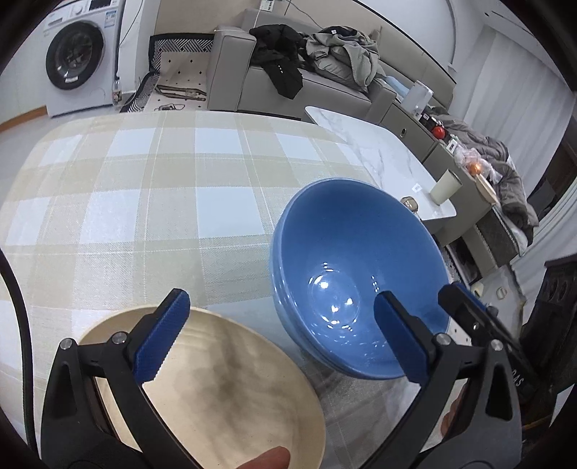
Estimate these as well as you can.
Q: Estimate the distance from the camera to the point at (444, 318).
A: 18.1cm
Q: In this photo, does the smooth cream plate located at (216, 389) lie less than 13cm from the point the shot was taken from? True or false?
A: False
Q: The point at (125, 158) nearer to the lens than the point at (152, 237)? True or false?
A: False
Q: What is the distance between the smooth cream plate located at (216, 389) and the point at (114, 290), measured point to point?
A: 15.6cm
